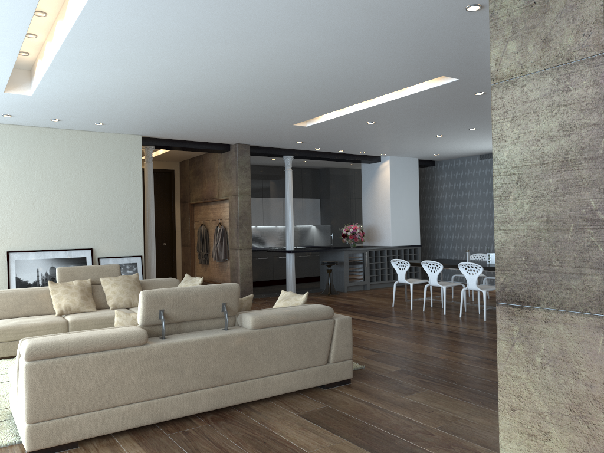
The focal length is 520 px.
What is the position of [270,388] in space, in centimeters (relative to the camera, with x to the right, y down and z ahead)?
(-25, 127, 411)

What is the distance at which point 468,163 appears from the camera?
1233cm

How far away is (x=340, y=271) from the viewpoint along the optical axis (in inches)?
445

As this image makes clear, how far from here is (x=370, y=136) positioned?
9347mm

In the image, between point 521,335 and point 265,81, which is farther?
point 265,81

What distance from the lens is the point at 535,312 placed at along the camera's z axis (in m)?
2.24

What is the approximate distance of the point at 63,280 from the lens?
6.65 meters

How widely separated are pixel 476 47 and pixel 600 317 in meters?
3.46

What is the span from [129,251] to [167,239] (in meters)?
3.47

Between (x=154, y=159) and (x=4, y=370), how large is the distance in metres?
7.10

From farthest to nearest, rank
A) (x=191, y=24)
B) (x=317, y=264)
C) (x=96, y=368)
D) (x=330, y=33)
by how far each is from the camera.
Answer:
(x=317, y=264)
(x=330, y=33)
(x=191, y=24)
(x=96, y=368)

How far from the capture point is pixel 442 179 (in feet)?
42.6

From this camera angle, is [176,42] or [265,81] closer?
[176,42]

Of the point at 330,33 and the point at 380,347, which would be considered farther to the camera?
the point at 380,347

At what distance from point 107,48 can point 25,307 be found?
3.41 metres

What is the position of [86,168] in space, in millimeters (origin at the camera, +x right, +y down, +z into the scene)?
(-3403, -908, 8257)

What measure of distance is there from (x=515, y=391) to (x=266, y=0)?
299cm

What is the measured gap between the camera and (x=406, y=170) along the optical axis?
481 inches

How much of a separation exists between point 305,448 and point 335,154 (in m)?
8.72

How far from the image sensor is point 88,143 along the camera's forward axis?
27.2 feet

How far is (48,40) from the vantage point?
5054mm

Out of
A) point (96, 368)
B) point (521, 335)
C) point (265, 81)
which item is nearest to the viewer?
point (521, 335)

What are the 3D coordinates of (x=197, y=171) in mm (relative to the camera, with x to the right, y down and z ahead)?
(-2248, -1178, 11296)
